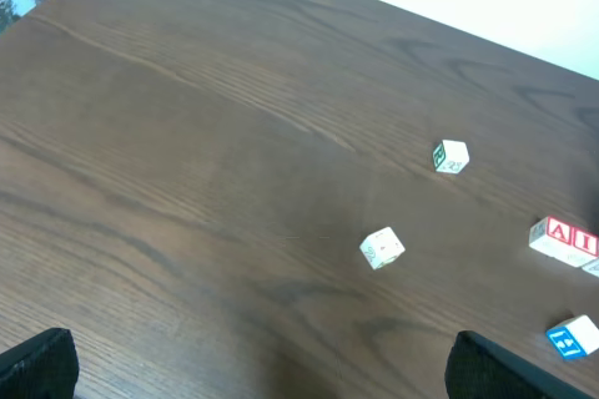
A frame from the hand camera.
If I wanted my jaws lined up with the white cube near x=382, y=248, how far would I slide sideways in m? Round it. Count right as positive. +0.13
how far ahead of the gripper tips is the white cube near x=382, y=248 along its axis
Measure in m. Round it. 0.29
